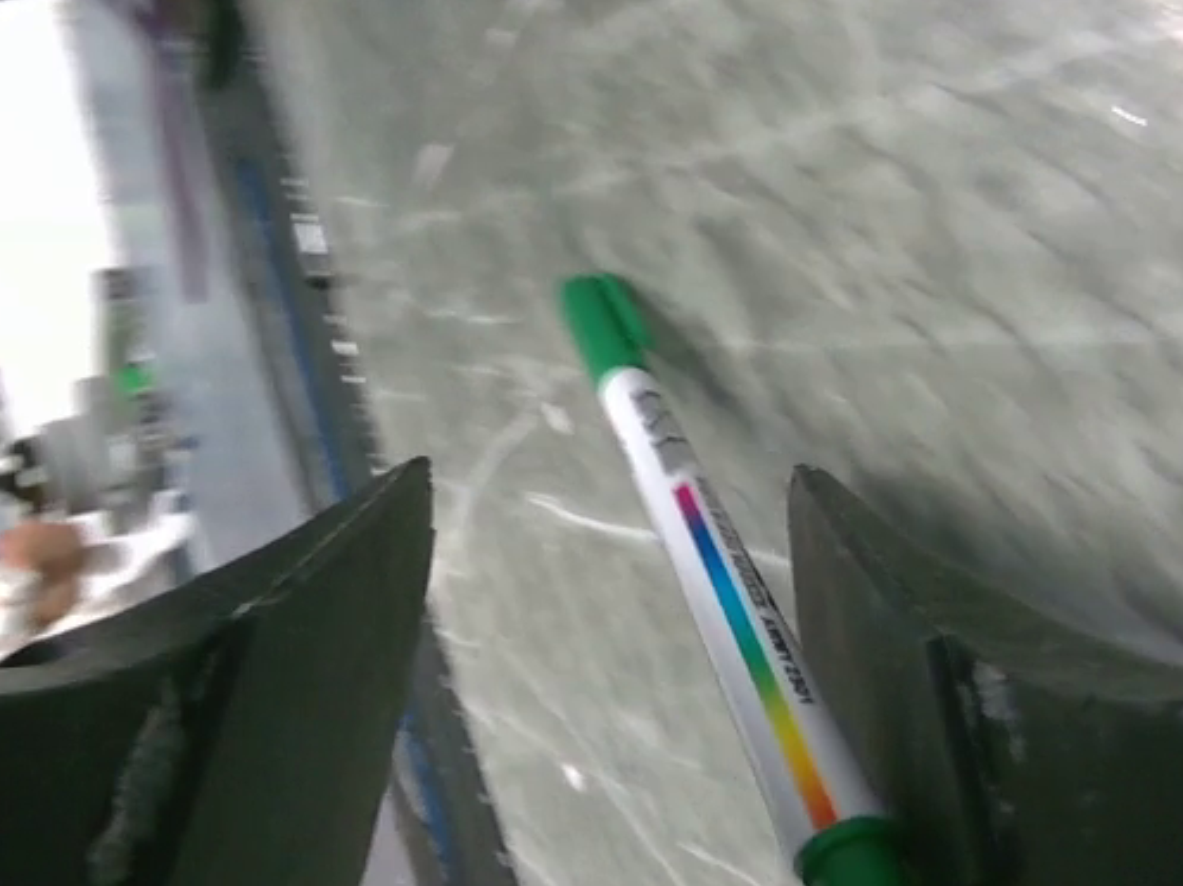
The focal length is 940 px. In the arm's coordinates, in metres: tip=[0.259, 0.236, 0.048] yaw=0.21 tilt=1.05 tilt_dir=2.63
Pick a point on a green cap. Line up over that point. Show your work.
Green cap: at (851, 865)
Going straight down, the gripper lands at: (652, 476)
Gap right in the image ≈ 0.066 m
Gap up in the image ≈ -0.015 m
Image right, in the arm's axes = (cos(yaw), sin(yaw)) = (cos(0.21), sin(0.21)) = (0.978, 0.208)
Image up, in the arm's axes = (-sin(yaw), cos(yaw)) = (-0.208, 0.978)
Move = gap right × image right + gap up × image up = 0.066 × (0.978, 0.208) + (-0.015) × (-0.208, 0.978) = (0.068, -0.001) m
New position = tip + move = (0.259, 0.236) + (0.068, -0.001) = (0.327, 0.235) m
Distance to move = √(0.068² + (-0.001)²) = 0.068 m
Already lined up (within 0.02 m)? 0.068 ≥ 0.02, so no
